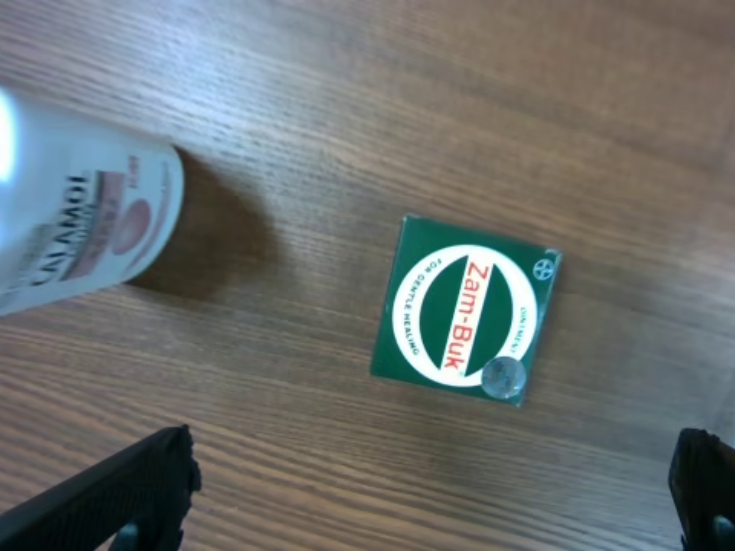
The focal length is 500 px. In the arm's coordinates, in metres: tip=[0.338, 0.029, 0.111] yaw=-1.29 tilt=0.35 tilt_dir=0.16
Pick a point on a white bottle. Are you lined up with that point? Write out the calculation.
White bottle: pixel (65, 184)
Spot straight below the gripper: (421, 338)
Gap right in the image ≈ -0.093 m
Gap up in the image ≈ 0.053 m
Image right, in the arm's axes = (cos(yaw), sin(yaw)) = (cos(-1.29), sin(-1.29)) = (0.277, -0.961)
Image up, in the arm's axes = (-sin(yaw), cos(yaw)) = (0.961, 0.277)
Move = gap right * image right + gap up * image up = -0.093 * (0.277, -0.961) + 0.053 * (0.961, 0.277) = (0.025, 0.104) m
New position = tip + move = (0.338, 0.029) + (0.025, 0.104) = (0.363, 0.133) m
Distance to move = sqrt(0.025^2 + 0.104^2) = 0.107 m
Lined up (within 0.02 m)? 0.107 >= 0.02, so no
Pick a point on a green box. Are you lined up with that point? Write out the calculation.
Green box: pixel (470, 288)
Spot straight below the gripper: (421, 338)
Gap right in the image ≈ 0.019 m
Gap up in the image ≈ 0.019 m
Image right, in the arm's axes = (cos(yaw), sin(yaw)) = (cos(-1.29), sin(-1.29)) = (0.277, -0.961)
Image up, in the arm's axes = (-sin(yaw), cos(yaw)) = (0.961, 0.277)
Move = gap right * image right + gap up * image up = 0.019 * (0.277, -0.961) + 0.019 * (0.961, 0.277) = (0.024, -0.013) m
New position = tip + move = (0.338, 0.029) + (0.024, -0.013) = (0.362, 0.016) m
Distance to move = sqrt(0.024^2 + (-0.013)^2) = 0.027 m
Lined up (within 0.02 m)? 0.027 >= 0.02, so no
